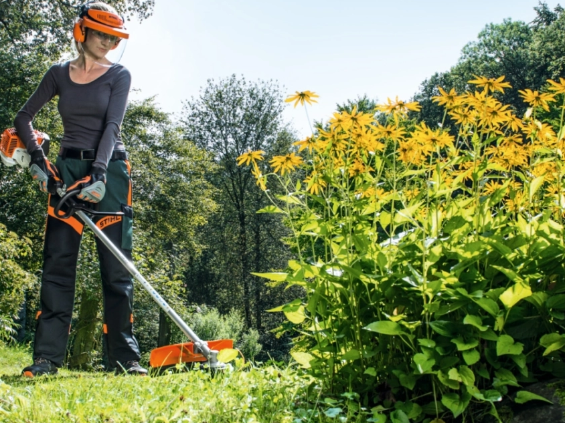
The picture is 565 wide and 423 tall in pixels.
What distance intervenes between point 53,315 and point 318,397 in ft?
7.76

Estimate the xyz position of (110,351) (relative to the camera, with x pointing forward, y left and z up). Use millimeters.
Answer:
(4465, 1243, -1017)

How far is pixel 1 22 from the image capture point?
1653cm

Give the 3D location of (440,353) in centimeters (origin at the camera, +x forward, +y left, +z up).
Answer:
(236, -59, -53)

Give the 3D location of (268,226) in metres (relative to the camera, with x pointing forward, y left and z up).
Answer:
(30.78, 0.69, -0.77)

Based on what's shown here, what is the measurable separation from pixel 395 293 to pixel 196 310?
18.0 m

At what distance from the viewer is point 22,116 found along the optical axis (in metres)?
4.50

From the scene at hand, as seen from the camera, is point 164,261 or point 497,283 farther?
point 164,261

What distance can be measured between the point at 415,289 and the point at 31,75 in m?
16.8

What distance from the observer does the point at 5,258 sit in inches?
424

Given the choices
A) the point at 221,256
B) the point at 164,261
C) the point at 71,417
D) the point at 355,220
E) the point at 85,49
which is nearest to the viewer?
the point at 71,417

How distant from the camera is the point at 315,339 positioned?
288 cm

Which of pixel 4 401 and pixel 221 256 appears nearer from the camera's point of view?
pixel 4 401

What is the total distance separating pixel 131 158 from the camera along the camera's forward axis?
2069 cm

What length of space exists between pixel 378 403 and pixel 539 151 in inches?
48.4

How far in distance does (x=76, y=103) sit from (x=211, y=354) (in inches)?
82.0

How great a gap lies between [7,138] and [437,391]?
348cm

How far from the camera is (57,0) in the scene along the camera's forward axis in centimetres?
1649

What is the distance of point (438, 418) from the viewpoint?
96.1 inches

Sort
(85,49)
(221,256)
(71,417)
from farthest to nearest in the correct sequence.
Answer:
(221,256)
(85,49)
(71,417)

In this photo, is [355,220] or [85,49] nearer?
[355,220]

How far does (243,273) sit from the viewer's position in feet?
96.4

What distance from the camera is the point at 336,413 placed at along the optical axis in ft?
8.06
